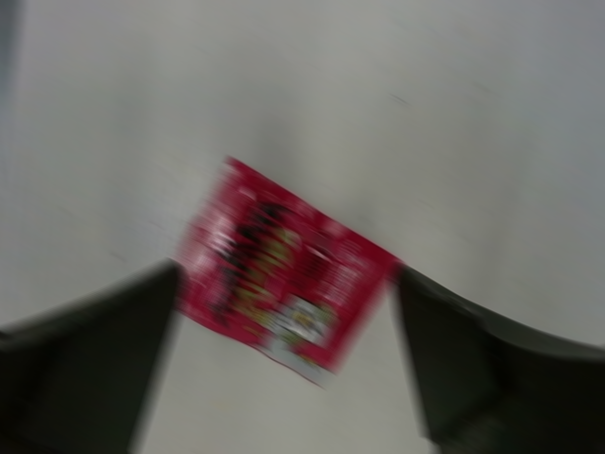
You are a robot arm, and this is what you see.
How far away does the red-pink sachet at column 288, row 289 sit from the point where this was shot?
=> Close to 20cm.
